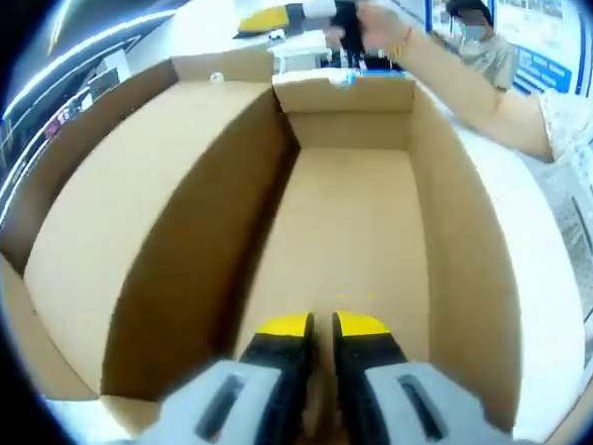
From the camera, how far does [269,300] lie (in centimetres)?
15.1

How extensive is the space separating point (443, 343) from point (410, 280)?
2.28 inches

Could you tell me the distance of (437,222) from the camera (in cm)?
12.9

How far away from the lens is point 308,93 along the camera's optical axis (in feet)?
0.641

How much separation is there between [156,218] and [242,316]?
94 mm

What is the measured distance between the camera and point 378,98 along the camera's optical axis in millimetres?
181

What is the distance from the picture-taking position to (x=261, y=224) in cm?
19.6

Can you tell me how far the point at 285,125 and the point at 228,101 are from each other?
3.31 inches

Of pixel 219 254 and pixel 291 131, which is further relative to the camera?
pixel 291 131

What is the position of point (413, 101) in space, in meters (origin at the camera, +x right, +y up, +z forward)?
(0.119, 0.127, 0.171)

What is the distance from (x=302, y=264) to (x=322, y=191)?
0.081 m

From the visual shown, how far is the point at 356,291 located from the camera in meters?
0.142

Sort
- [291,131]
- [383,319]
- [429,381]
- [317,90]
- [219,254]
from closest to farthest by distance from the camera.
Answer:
[429,381] → [383,319] → [219,254] → [317,90] → [291,131]

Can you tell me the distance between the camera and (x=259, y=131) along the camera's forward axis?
18.9cm

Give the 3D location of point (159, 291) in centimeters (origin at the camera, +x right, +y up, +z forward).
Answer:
(-7.4, -3.6, 9.2)

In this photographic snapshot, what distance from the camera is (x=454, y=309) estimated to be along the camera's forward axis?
3.36 inches

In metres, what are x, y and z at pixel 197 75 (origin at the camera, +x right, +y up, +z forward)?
(-0.131, 0.182, 0.199)

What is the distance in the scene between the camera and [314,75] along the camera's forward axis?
18.6 centimetres

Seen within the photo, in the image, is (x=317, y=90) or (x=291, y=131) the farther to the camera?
(x=291, y=131)

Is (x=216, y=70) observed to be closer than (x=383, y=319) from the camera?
No

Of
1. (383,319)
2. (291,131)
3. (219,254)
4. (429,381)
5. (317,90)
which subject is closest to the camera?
(429,381)

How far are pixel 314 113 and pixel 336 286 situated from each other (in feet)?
0.590

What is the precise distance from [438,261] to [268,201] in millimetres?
162
